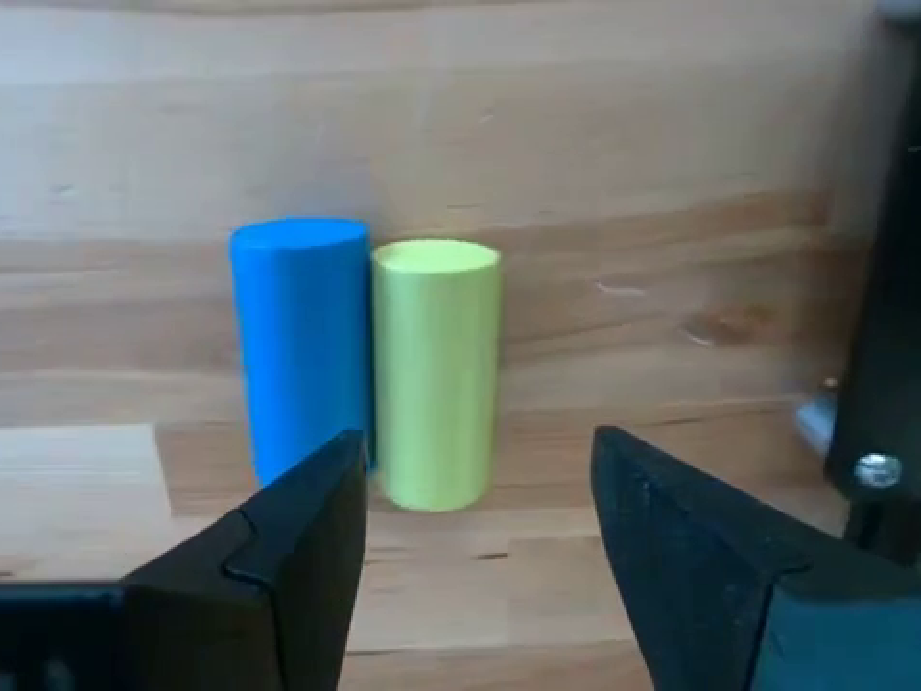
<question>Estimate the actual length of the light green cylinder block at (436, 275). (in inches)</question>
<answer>Around 2.5 inches, longest side.</answer>
